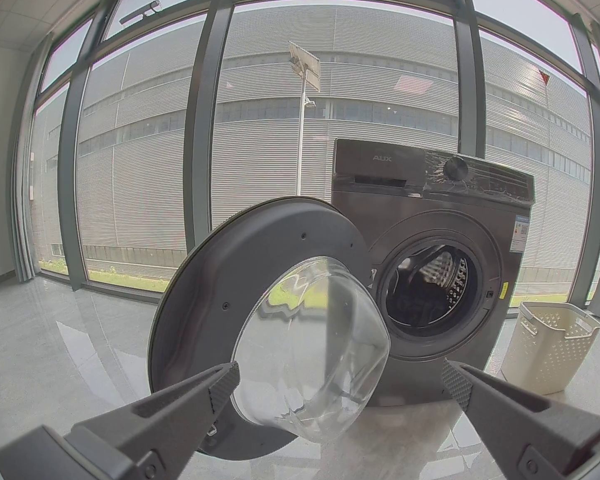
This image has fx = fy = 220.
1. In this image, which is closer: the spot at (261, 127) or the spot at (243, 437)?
The spot at (243, 437).
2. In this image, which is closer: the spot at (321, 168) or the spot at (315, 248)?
The spot at (315, 248).
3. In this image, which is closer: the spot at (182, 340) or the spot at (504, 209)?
The spot at (182, 340).
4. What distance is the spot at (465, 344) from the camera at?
About 19.8in.
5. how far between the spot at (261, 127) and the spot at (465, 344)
About 52.6in.
